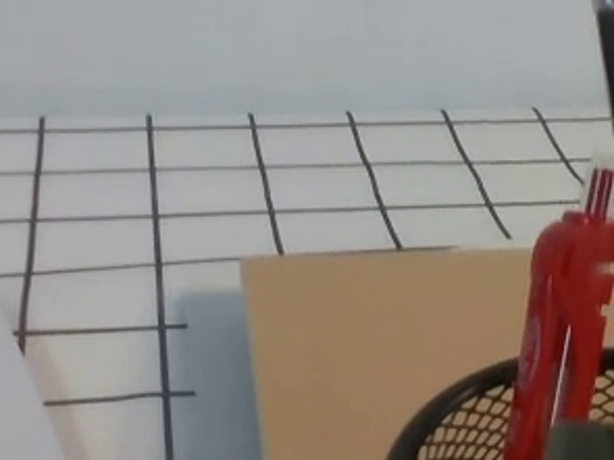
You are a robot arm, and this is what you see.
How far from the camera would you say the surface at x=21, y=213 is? 53.1 cm.
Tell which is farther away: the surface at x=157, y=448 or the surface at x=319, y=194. The surface at x=319, y=194, it's more distant.
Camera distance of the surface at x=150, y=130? Maybe 60.0 cm.
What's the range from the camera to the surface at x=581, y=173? Looks like 57.9 cm.
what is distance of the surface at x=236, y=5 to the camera Roughly 59.0 cm.
